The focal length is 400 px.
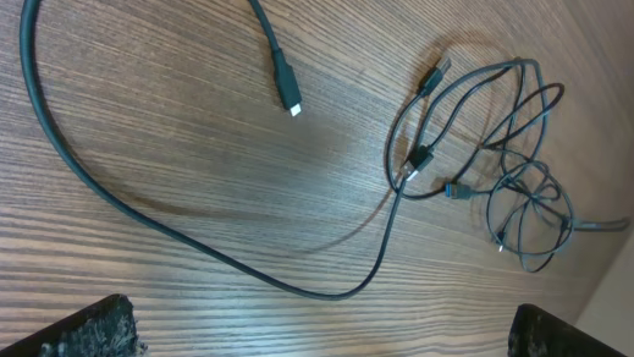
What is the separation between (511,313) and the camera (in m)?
0.60

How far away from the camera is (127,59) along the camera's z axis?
0.18 meters

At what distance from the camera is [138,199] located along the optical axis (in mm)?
214

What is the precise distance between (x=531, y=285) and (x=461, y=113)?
397 mm

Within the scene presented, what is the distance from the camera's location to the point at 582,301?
79.2cm

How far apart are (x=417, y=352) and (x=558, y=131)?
309mm

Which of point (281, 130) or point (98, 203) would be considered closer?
point (98, 203)

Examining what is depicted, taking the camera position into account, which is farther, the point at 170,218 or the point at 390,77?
the point at 390,77

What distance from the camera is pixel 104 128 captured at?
191 mm

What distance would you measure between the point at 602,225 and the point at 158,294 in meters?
0.73

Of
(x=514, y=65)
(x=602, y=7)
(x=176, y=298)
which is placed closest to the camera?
(x=176, y=298)

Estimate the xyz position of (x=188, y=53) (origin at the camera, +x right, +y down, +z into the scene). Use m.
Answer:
(-0.064, -0.062, 0.198)

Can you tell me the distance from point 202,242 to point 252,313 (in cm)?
8.1

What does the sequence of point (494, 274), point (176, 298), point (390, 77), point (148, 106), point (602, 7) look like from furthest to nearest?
point (494, 274), point (602, 7), point (390, 77), point (176, 298), point (148, 106)

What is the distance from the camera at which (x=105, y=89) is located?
0.18 meters

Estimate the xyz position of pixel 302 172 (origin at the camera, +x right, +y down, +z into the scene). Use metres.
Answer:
(-0.010, -0.004, 0.267)

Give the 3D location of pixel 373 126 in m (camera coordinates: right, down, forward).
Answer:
(0.041, -0.037, 0.285)

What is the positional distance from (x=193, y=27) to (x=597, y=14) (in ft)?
1.34

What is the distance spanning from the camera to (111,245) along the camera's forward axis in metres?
0.22

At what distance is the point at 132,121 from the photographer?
0.20m

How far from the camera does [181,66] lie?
199 mm

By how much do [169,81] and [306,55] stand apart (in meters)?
0.08

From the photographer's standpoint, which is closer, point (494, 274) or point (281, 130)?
point (281, 130)
